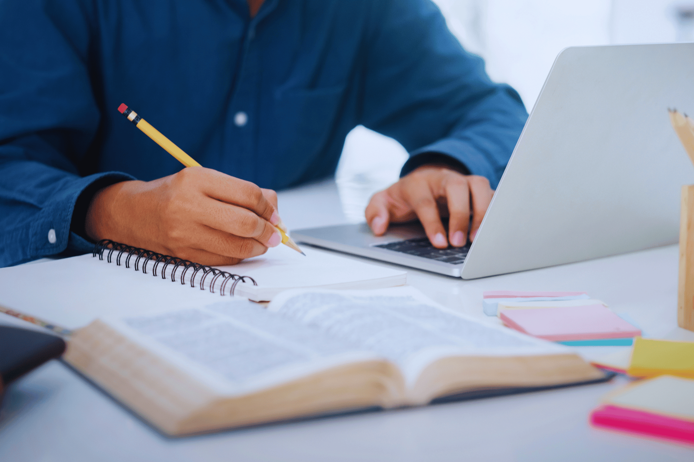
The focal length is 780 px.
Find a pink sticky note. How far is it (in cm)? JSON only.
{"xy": [570, 323], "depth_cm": 43.0}
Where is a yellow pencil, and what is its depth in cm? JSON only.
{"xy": [186, 159], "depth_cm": 60.1}
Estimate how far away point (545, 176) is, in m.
0.522
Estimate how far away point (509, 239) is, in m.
0.538
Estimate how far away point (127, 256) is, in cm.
54.1
